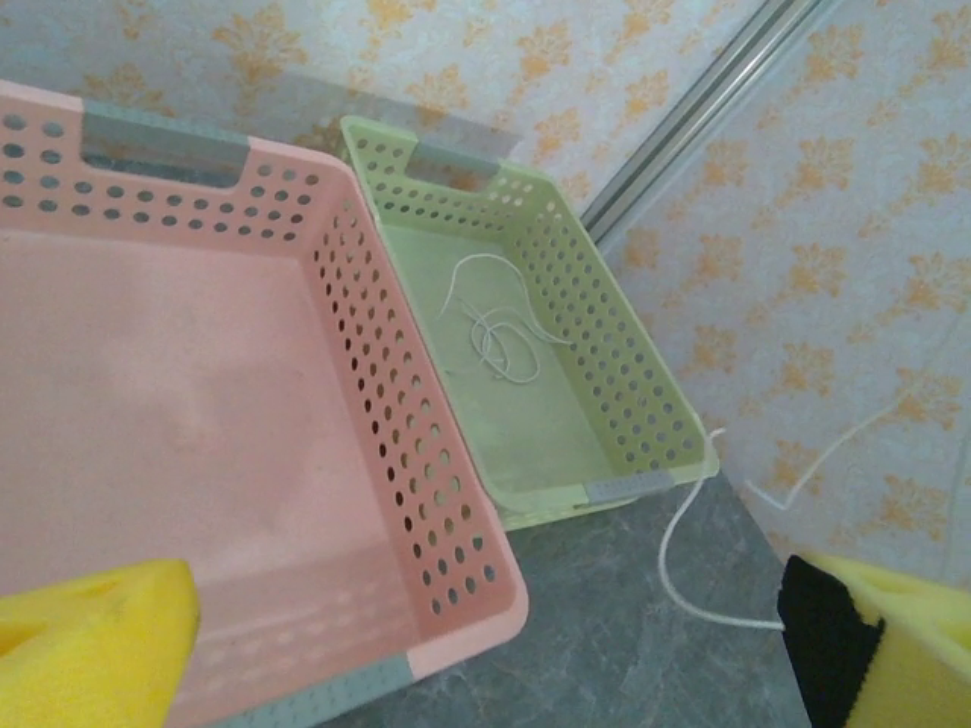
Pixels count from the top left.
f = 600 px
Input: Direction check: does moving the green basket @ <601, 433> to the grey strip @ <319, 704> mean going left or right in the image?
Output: left
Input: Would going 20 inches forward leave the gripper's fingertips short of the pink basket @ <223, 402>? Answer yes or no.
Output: no
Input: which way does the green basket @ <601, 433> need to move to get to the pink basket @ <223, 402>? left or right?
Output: left
